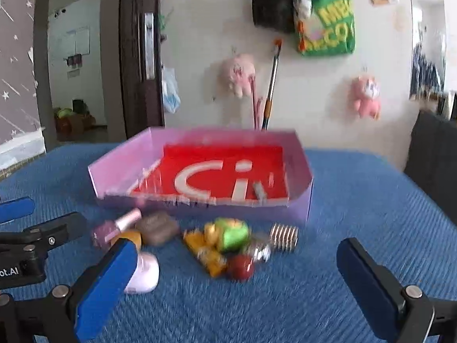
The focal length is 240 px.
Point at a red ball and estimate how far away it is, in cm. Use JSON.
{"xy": [240, 268], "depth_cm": 21.3}
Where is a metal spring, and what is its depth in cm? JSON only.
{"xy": [284, 237], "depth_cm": 25.0}
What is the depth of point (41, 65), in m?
1.557
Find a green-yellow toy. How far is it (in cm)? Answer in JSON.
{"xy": [228, 234], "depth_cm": 24.0}
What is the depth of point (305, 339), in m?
0.154
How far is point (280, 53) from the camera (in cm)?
118.7
